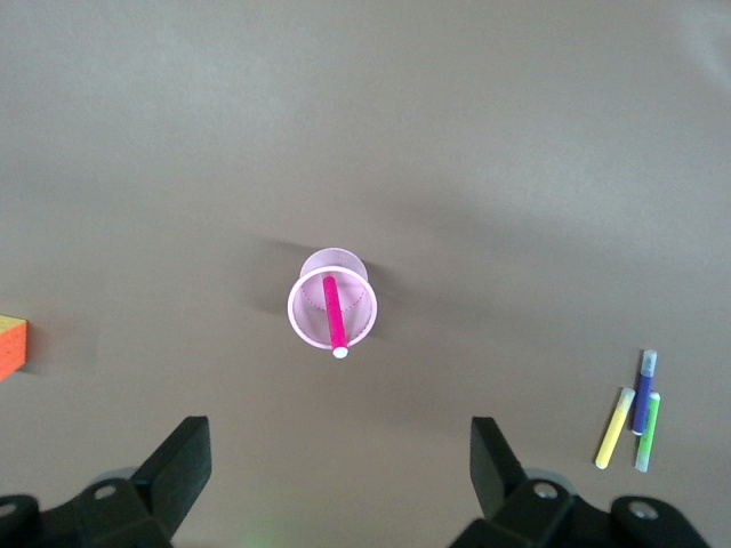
Relative to the hand, does the pink marker @ (x=338, y=341) fall on the left or right? left
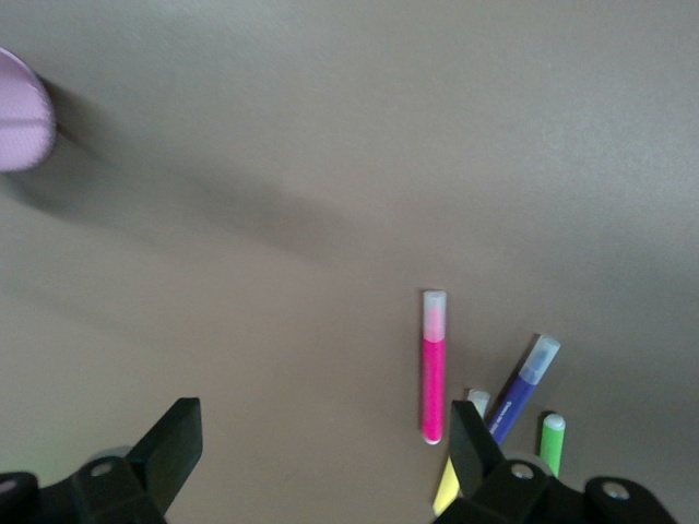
Relative to the hand, does the pink marker @ (x=433, y=299) fall on the left or right? right
